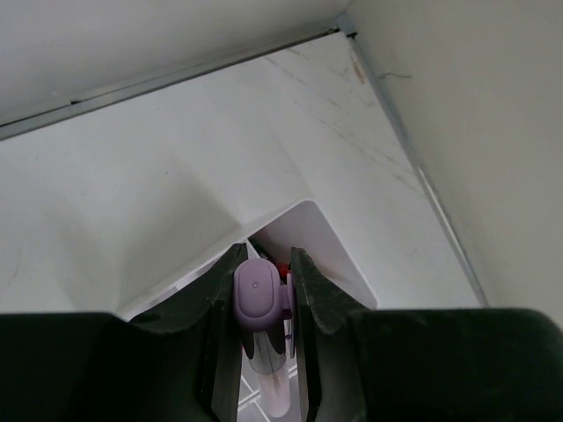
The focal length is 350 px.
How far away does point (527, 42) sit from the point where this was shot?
13 inches
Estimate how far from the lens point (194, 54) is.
14 inches
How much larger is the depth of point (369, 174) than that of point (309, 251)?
6 inches
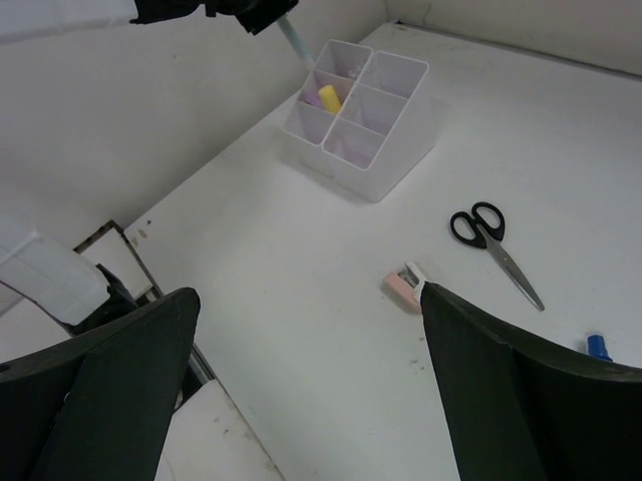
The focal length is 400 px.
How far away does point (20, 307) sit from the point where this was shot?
27 inches
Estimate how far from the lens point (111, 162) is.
27 inches
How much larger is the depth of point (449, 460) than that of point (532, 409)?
12 inches
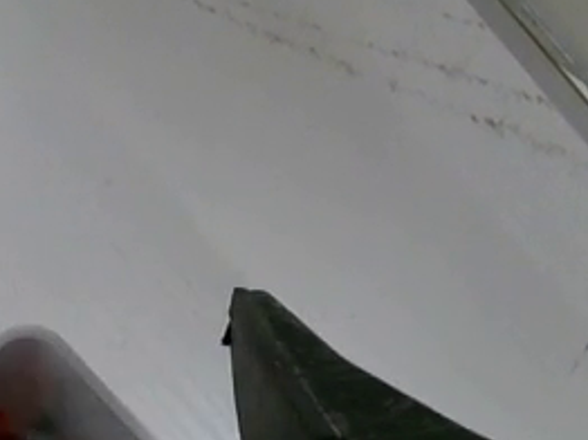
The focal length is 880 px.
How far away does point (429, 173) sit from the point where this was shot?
14 inches
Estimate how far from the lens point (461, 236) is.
14 inches
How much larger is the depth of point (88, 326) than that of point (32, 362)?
5 inches
